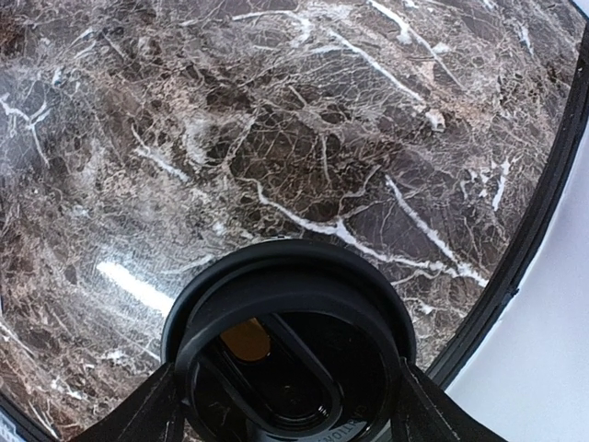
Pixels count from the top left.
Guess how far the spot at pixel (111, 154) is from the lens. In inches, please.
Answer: 8.1 in
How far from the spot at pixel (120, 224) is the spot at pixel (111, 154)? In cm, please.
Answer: 5.2 cm
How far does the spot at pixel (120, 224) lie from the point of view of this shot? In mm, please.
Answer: 211 mm
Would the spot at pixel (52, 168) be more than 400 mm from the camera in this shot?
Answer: no
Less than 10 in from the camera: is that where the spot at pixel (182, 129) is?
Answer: yes
